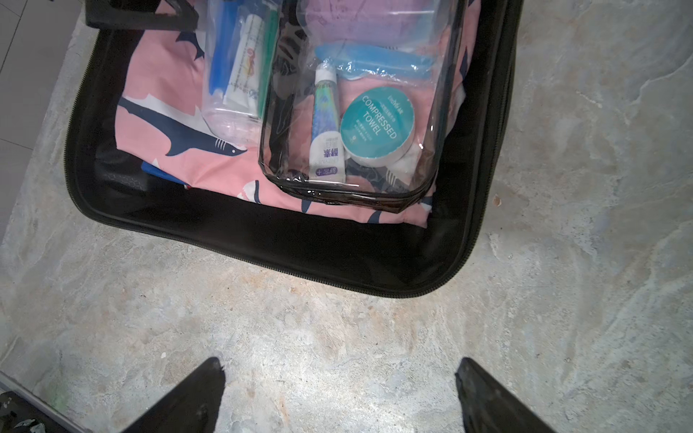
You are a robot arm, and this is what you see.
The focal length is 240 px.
Report the depth value at the small tube at pixel (x=326, y=138). Not visible? Then just say "NOT_FOUND". -> approx. 21.9cm
Is it more than 80cm from the camera to the surface at (x=62, y=320)? True or false? -> false
